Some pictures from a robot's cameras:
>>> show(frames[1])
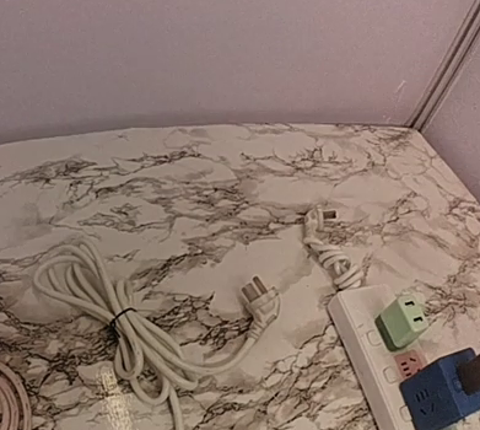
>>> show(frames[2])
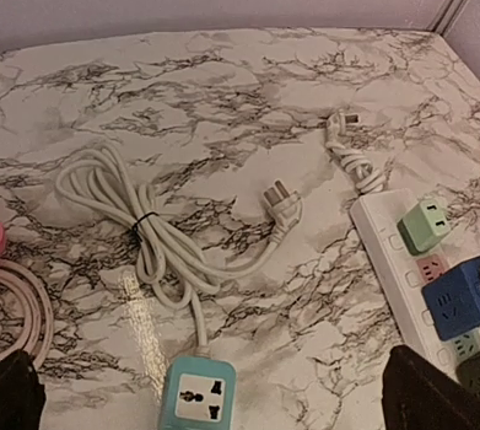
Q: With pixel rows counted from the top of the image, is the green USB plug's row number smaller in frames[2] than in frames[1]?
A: Yes.
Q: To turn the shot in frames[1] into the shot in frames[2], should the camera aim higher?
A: No.
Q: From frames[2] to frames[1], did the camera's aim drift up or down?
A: Up.
